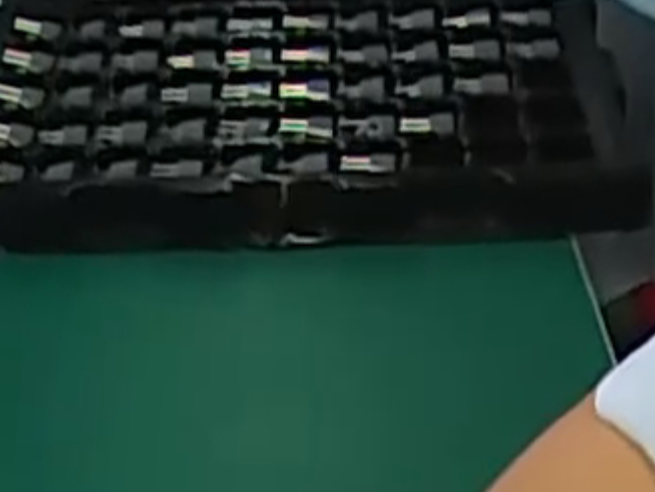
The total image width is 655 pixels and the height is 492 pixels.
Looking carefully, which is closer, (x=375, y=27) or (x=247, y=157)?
(x=247, y=157)

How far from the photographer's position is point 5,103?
74.0 cm

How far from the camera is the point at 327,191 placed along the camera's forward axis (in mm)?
664

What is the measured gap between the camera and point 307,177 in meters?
0.674

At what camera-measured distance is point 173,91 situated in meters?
0.757

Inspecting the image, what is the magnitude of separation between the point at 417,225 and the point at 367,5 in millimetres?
207

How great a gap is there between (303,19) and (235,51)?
0.174 ft

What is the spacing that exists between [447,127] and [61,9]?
272 mm

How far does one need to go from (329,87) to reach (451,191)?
4.66 inches

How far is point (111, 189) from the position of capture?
0.674 m

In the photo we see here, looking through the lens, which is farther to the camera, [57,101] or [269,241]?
[57,101]

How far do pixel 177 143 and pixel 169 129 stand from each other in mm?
18

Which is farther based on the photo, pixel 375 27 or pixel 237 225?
pixel 375 27

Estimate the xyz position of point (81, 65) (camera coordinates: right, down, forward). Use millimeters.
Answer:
(-144, -106, 784)

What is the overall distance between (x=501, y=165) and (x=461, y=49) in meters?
0.134

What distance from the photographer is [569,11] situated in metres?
0.790

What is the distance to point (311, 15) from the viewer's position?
819 mm

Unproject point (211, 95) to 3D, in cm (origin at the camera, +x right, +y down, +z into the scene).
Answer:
(-6.5, -8.4, 74.9)

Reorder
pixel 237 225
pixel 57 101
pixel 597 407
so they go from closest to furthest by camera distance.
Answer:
1. pixel 597 407
2. pixel 237 225
3. pixel 57 101

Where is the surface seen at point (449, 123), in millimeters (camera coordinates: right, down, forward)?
(64, -64, 708)

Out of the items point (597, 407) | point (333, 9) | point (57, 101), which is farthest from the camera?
point (333, 9)

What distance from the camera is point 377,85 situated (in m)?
0.748

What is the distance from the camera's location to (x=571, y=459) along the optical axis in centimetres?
38.2
